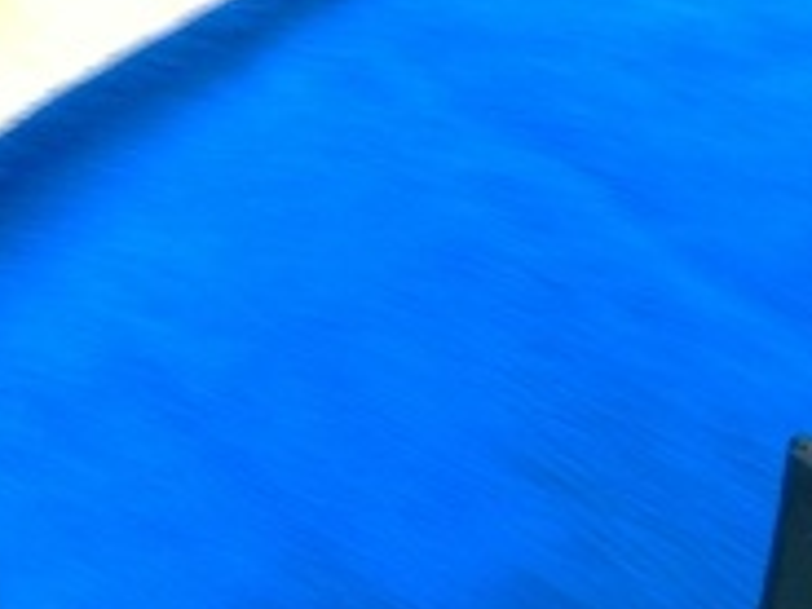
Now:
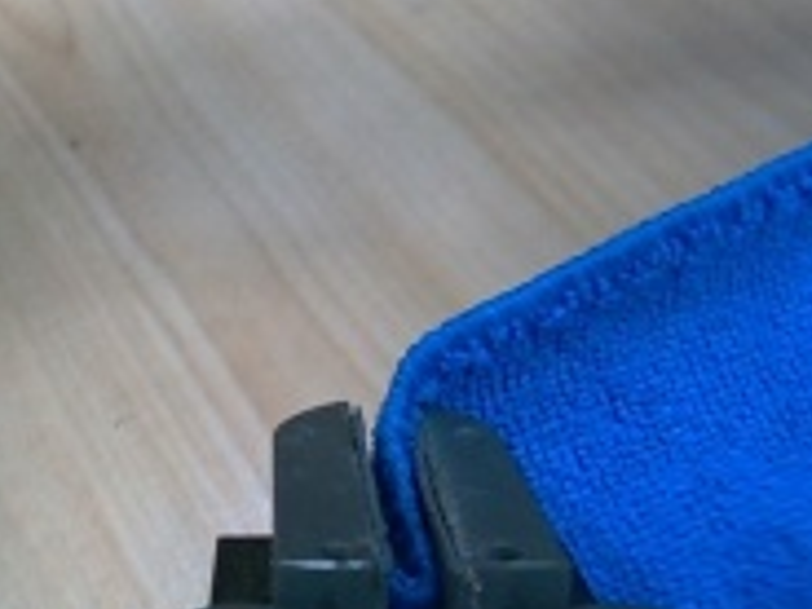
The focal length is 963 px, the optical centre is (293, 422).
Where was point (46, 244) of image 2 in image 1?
out of view
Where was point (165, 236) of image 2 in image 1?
out of view
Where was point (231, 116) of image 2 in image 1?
out of view
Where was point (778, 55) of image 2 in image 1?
out of view
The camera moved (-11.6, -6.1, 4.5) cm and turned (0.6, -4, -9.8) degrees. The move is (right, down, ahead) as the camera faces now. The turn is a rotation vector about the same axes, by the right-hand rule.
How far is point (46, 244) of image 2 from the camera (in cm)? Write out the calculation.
Same point in image 1: out of view, so can't triangulate
Depth by eye ≈ 17.7 cm
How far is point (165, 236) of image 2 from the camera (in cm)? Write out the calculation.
Same point in image 1: out of view, so can't triangulate
Depth by eye ≈ 17.8 cm
